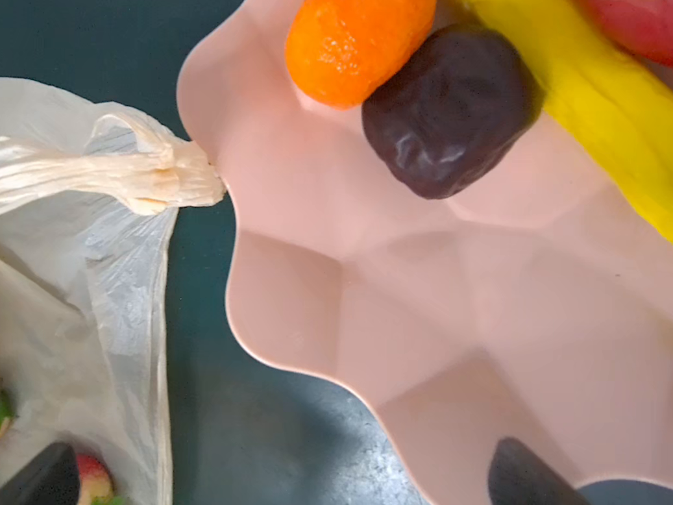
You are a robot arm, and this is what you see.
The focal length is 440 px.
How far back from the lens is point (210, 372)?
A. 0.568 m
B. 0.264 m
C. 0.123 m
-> B. 0.264 m
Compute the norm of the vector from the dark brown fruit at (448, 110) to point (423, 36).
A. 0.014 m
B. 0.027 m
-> B. 0.027 m
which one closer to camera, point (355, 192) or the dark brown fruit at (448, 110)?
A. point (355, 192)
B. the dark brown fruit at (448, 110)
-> B. the dark brown fruit at (448, 110)
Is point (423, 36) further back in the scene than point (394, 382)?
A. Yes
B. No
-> B. No
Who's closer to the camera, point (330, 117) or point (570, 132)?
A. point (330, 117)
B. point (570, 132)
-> B. point (570, 132)
